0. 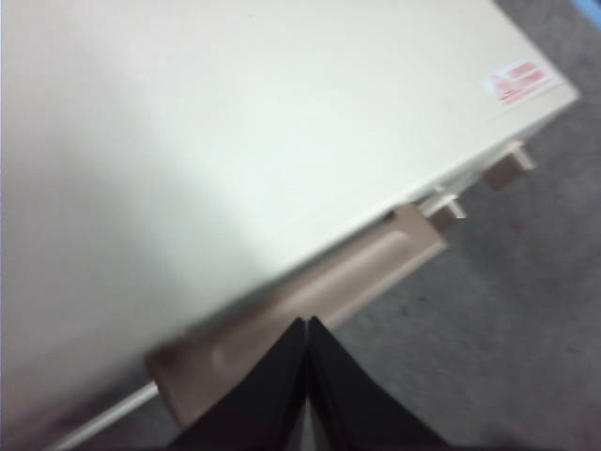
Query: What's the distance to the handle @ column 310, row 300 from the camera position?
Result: around 168 mm
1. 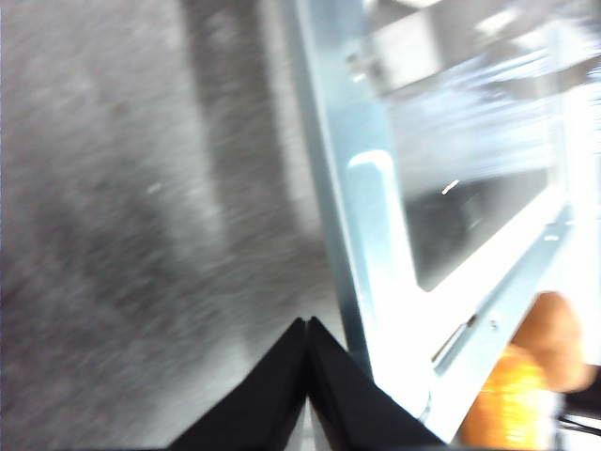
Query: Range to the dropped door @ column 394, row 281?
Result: around 105 mm
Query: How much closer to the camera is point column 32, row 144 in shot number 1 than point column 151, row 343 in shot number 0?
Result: 47 mm
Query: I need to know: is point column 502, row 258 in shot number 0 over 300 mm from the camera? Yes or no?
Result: yes
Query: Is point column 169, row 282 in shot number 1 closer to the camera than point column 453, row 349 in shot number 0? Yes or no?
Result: yes
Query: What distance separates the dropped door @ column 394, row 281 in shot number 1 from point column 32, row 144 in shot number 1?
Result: around 87 mm
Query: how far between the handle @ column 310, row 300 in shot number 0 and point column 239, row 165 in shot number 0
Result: around 60 mm
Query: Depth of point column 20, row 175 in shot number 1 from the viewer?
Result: around 89 mm
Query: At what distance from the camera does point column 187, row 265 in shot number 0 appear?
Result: around 144 mm
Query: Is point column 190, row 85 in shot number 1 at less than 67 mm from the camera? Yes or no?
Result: no
